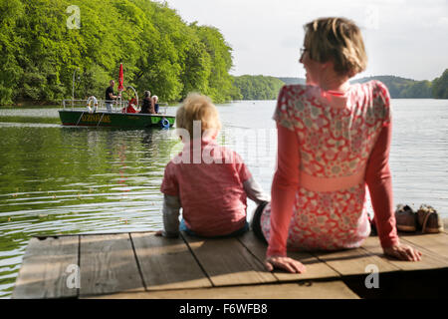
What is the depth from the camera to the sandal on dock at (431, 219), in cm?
309.0
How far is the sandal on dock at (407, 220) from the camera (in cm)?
311.9
